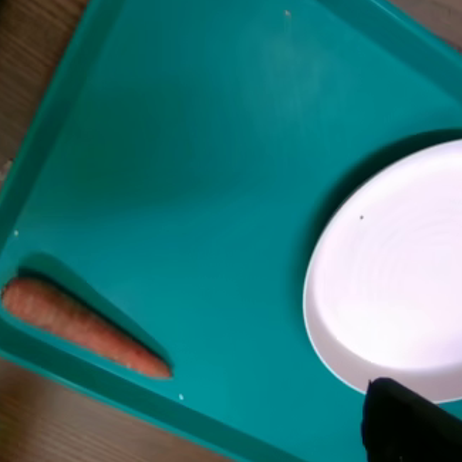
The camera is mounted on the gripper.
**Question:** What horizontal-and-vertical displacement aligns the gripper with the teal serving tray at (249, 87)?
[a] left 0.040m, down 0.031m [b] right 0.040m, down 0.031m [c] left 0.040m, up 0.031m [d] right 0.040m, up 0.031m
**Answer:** [d] right 0.040m, up 0.031m

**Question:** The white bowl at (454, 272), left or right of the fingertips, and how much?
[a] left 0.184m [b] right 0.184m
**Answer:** [b] right 0.184m

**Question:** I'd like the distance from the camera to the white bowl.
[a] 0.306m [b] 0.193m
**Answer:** [a] 0.306m

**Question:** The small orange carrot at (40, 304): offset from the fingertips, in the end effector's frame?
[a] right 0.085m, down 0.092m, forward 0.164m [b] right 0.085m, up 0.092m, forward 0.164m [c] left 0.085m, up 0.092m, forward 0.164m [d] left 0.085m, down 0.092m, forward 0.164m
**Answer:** [d] left 0.085m, down 0.092m, forward 0.164m

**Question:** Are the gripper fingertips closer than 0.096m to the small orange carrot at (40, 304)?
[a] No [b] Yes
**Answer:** [a] No

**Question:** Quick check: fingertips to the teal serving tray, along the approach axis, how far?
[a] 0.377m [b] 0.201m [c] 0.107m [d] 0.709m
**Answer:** [b] 0.201m

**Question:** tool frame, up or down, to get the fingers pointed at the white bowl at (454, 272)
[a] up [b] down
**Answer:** [b] down

